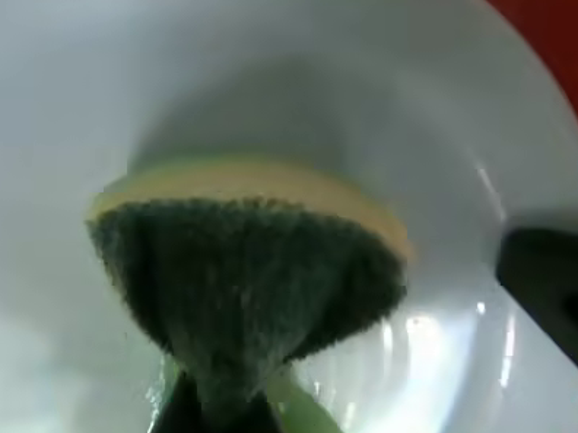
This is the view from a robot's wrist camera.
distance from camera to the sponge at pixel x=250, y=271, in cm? 7.7
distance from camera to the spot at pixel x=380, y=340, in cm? 12.0
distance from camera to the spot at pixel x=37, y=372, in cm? 9.6
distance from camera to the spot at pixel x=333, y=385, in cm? 12.0
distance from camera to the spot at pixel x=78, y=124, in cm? 8.6
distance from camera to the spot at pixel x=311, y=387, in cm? 11.8
